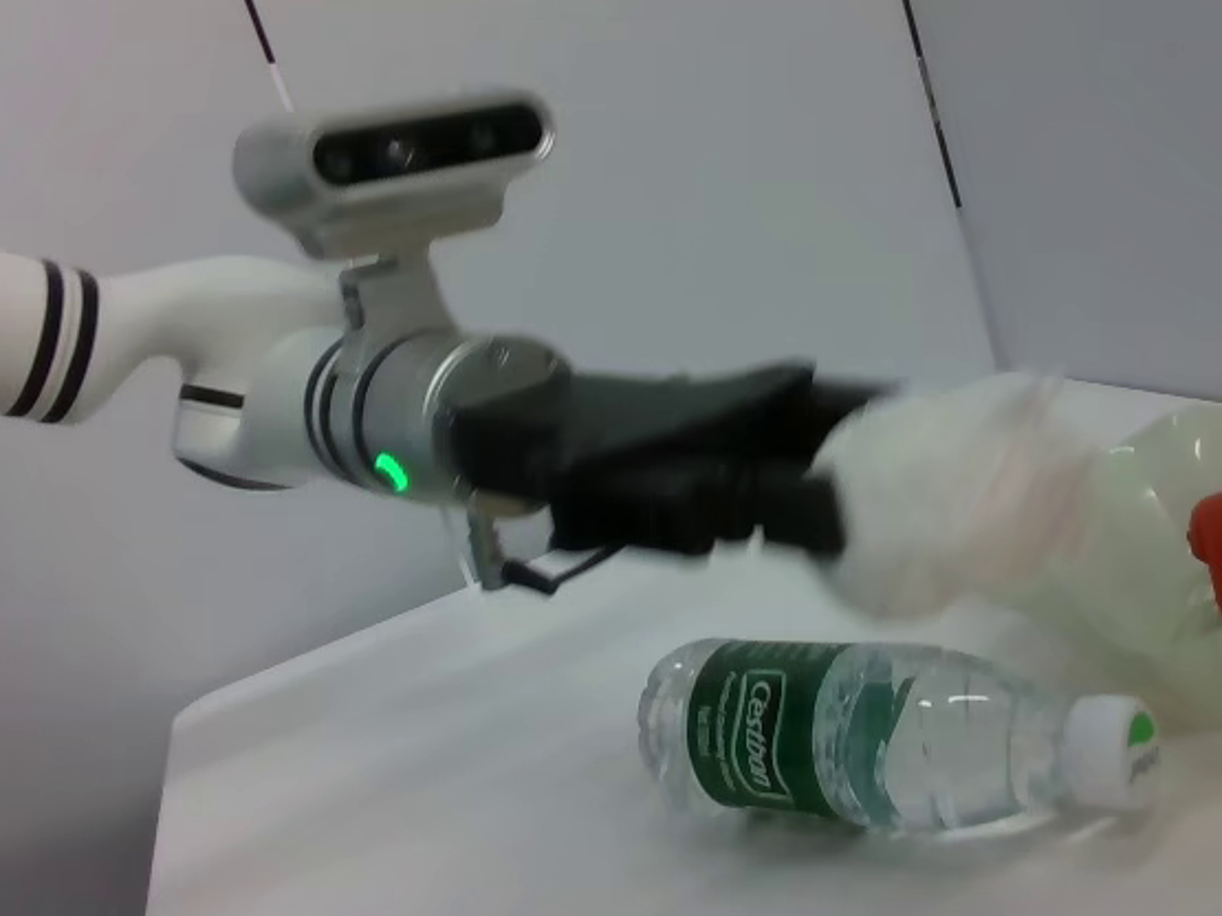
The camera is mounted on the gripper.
### Can I get the width of the bottle at (888, 738) in cm? Round it.
6

### longest dimension the bottle at (888, 738)
(Unit: cm) Round it.
18

